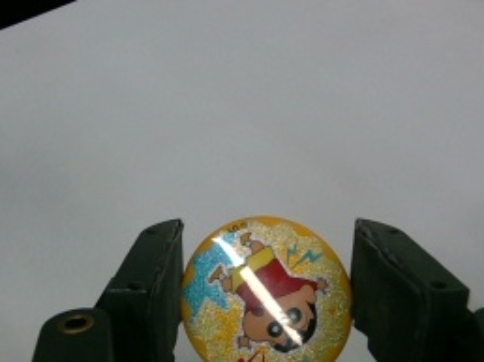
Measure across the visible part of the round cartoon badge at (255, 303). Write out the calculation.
Actual span ≈ 3.7 cm
Edges: (182, 303), (349, 303)
Apparent span = 349 - 182 = 167 px
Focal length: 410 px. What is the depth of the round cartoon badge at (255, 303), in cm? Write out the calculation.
Depth = focal length × actual span / apparent span = 410 × 3.7 / 167 = 9.1 cm
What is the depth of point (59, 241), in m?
0.179
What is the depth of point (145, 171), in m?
0.202
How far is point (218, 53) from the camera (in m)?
0.260
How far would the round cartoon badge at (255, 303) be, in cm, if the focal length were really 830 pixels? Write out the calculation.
Depth = focal length × actual span / apparent span = 830 × 3.7 / 167 = 18.4 cm
